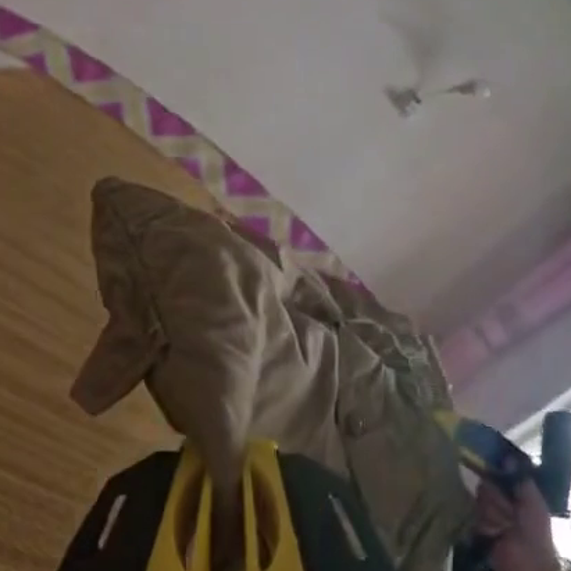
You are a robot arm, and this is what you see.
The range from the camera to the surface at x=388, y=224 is 216.3 centimeters.
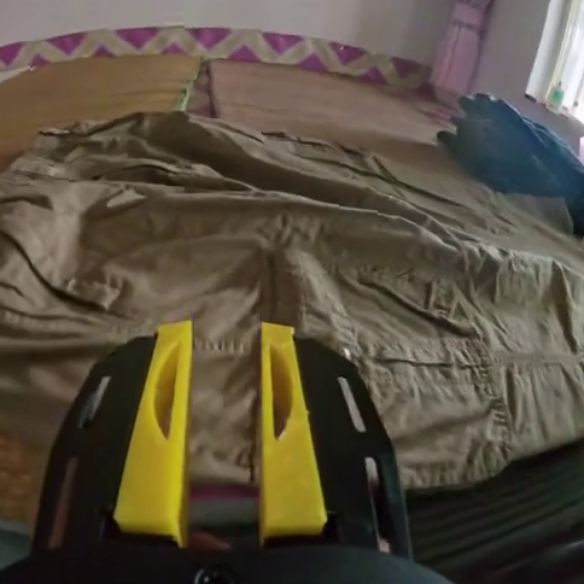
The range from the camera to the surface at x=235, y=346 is 28.4 centimeters.
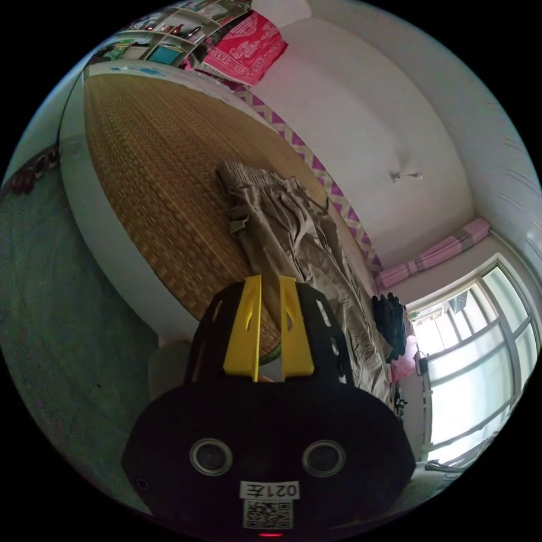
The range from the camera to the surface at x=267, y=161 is 62.7 centimeters.
